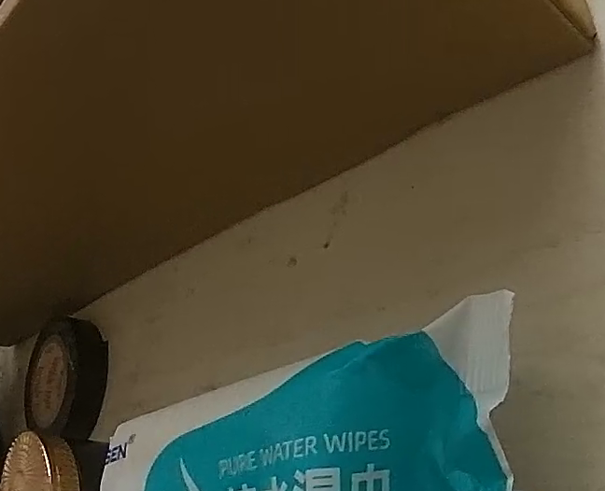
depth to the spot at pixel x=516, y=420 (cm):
15
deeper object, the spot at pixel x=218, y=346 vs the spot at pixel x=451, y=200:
spot at pixel x=218, y=346
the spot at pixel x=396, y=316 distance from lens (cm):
18
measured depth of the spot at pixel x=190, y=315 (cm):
26
